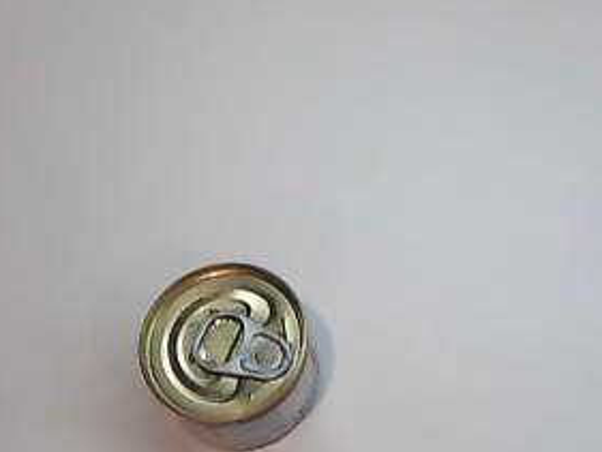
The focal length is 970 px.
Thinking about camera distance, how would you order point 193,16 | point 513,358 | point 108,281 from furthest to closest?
1. point 193,16
2. point 108,281
3. point 513,358

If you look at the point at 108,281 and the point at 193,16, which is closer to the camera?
the point at 108,281

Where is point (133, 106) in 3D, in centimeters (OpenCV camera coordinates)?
(-6.9, -5.0, 41.7)

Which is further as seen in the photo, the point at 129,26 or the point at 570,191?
the point at 129,26

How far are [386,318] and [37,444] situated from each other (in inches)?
5.13

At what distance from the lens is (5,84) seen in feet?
1.416

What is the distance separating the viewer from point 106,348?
1.201 feet

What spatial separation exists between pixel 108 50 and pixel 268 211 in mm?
110

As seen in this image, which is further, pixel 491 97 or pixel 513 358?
pixel 491 97

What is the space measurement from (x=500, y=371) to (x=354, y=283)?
6.4cm

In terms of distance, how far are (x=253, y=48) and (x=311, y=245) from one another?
0.100m

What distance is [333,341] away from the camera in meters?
0.354

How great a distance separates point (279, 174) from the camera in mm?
391

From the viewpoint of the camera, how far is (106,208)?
0.395m

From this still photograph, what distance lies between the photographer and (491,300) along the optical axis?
352 millimetres

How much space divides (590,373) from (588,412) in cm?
1.4

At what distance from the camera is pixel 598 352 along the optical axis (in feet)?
1.106

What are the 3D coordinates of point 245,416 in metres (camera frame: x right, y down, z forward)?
(-0.017, 0.060, 0.306)

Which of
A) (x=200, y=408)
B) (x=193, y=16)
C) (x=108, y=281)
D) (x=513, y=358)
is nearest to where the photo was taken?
(x=200, y=408)

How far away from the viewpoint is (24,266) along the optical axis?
388 mm

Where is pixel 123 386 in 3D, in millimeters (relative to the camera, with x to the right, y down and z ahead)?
(-64, 58, 358)

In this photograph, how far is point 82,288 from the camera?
37.9 centimetres

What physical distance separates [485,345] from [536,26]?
147 millimetres
